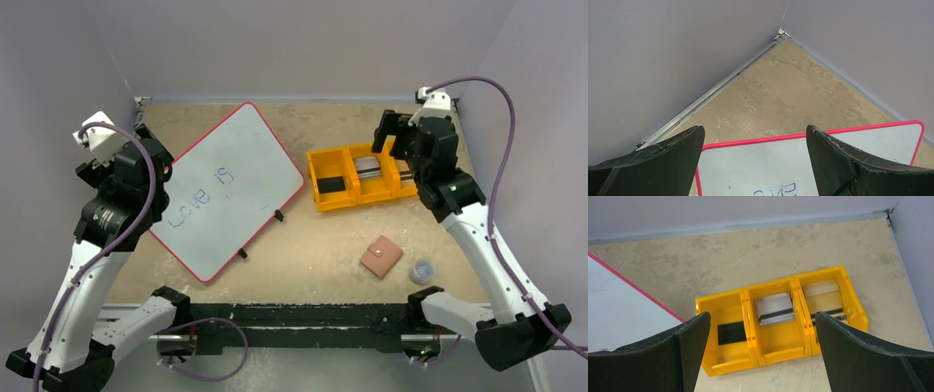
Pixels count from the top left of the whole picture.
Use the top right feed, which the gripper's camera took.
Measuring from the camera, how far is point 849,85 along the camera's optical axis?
661 millimetres

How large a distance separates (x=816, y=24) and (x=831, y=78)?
0.203 meters

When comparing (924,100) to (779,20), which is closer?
(924,100)

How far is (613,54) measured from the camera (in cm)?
27.8

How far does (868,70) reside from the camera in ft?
1.980

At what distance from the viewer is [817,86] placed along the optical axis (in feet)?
2.065

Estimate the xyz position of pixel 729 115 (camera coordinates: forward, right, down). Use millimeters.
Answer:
(522, -102, 49)

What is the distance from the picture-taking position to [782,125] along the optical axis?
53.7cm

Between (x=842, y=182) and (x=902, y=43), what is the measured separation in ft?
1.888

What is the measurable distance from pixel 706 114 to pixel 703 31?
0.230 m

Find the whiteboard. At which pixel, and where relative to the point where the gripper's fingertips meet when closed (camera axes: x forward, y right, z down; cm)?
(759,163), offset (24.4, -0.1, 11.8)

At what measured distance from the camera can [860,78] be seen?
2.117ft

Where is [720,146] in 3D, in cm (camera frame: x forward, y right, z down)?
(35.8, -8.7, 9.6)

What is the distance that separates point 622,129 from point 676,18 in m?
0.282

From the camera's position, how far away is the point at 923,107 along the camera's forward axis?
56.6cm

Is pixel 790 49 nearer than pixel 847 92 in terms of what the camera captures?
No

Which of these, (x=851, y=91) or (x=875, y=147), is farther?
(x=851, y=91)

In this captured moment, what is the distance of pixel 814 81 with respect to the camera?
63.8 centimetres
